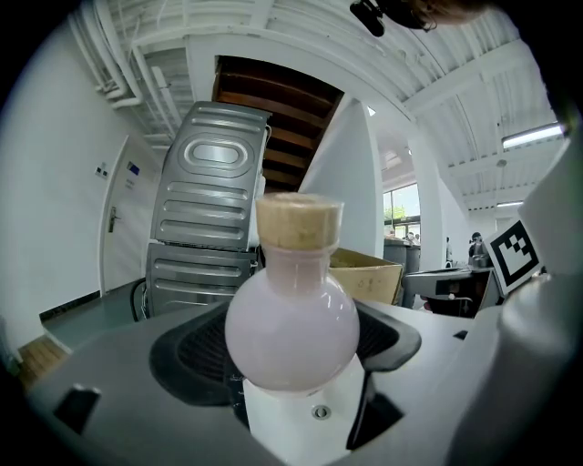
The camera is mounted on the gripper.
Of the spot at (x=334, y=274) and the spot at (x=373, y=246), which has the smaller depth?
The spot at (x=334, y=274).
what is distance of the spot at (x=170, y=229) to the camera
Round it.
~50 centimeters.
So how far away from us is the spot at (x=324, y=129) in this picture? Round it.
~132 centimeters.
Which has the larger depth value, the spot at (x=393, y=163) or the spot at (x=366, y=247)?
The spot at (x=393, y=163).
